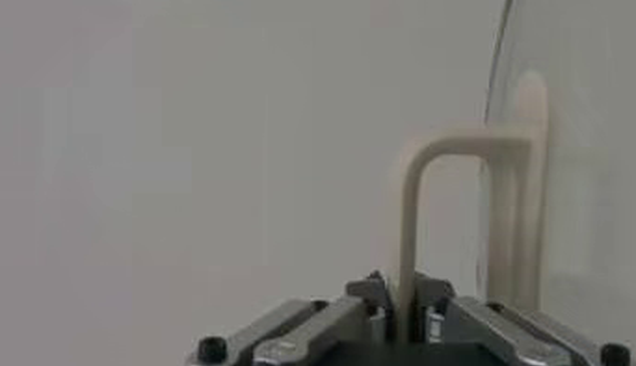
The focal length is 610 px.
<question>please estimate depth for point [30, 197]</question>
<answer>Approximately 62.0 cm</answer>
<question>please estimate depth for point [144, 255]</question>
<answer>Approximately 60.4 cm</answer>
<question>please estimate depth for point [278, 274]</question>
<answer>Approximately 57.8 cm</answer>
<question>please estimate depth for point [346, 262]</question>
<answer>Approximately 56.6 cm</answer>
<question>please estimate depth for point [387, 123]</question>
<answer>Approximately 53.4 cm</answer>
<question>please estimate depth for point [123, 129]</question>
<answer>Approximately 59.0 cm</answer>
